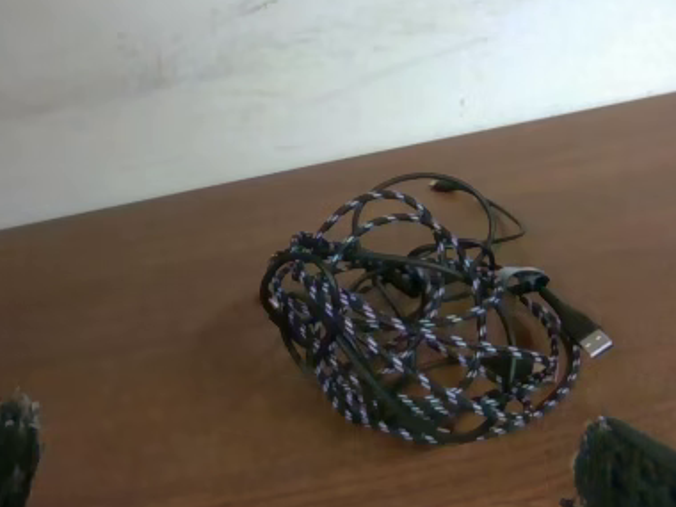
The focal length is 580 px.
[INFO] the small plug @ [595, 340] / the spot at pixel [322, 221] distance: 0.254 m
[INFO] the small plug @ [595, 340] distance from viewpoint: 0.310 m
[INFO] the spot at pixel [114, 214] camera distance: 0.604 m
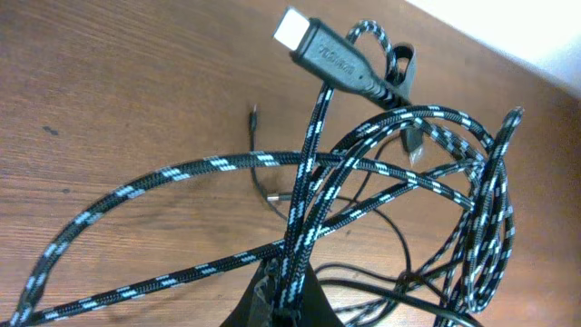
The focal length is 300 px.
[INFO] the spot at pixel [546, 245] / the spot at pixel [107, 77] distance: 0.757 m
[INFO] the spot at pixel [546, 245] distance from viewpoint: 0.557 m
[INFO] the spot at pixel [544, 33] camera distance: 0.567 m
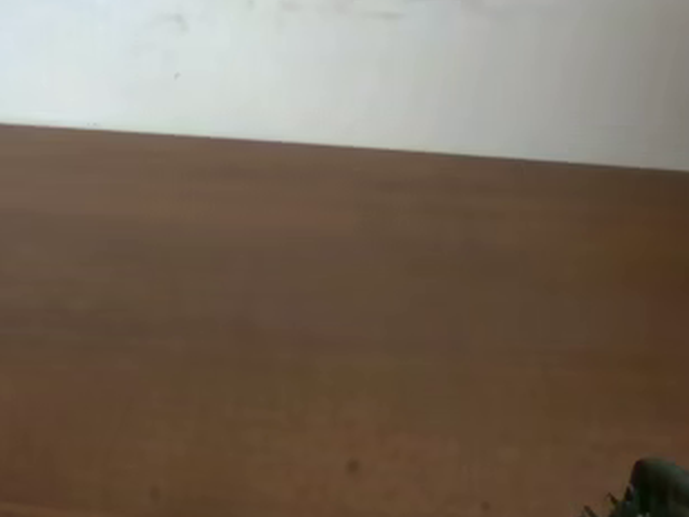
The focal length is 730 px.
[INFO] the spot at pixel [282, 202] / the spot at pixel [21, 222] distance: 0.181 m
[INFO] the spot at pixel [30, 352] distance from viewpoint: 0.359 m
[INFO] the spot at pixel [104, 124] camera distance: 0.604 m
